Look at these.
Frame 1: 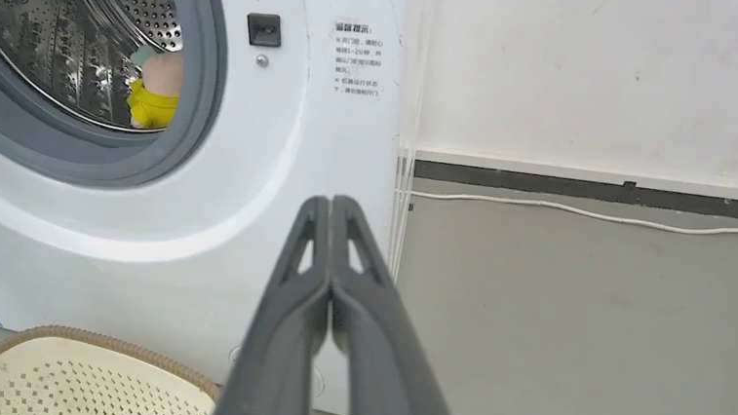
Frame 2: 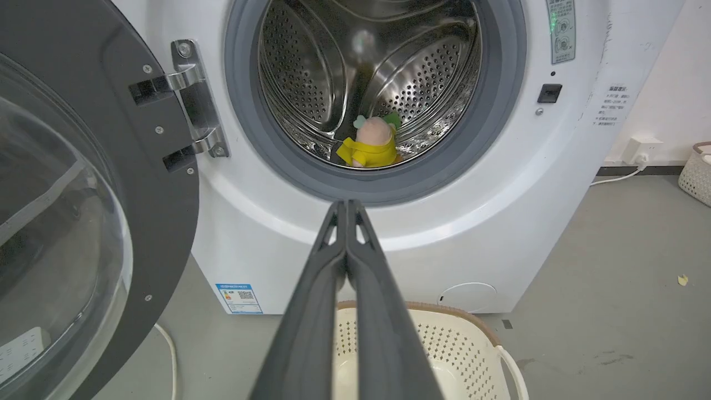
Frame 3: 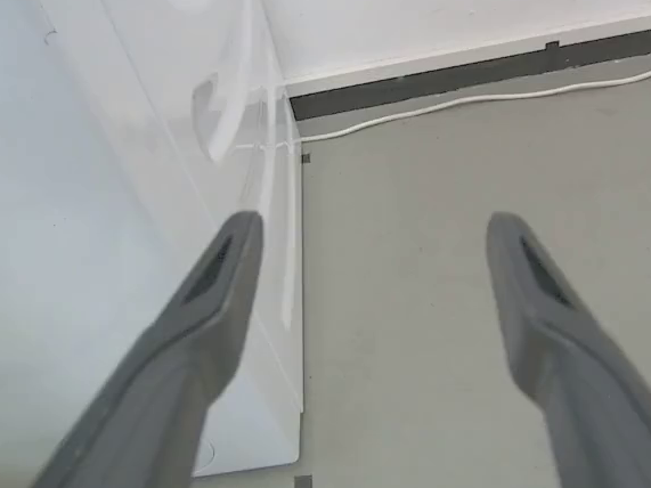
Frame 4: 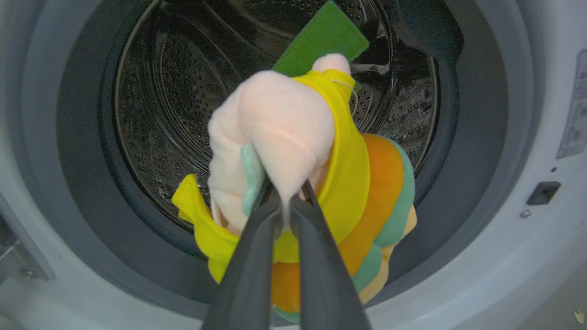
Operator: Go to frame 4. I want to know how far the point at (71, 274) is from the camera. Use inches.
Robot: About 6.4 inches
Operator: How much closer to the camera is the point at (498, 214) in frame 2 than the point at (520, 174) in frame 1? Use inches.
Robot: 21.5 inches
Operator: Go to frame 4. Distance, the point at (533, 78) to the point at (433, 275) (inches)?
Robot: About 7.0 inches
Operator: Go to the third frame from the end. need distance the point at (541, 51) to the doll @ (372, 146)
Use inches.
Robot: About 11.4 inches
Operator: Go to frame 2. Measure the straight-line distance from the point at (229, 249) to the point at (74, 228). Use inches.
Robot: About 8.7 inches
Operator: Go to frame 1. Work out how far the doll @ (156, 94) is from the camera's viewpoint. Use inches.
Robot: About 20.9 inches
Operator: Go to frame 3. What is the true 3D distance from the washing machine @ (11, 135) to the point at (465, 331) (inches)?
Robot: About 17.7 inches
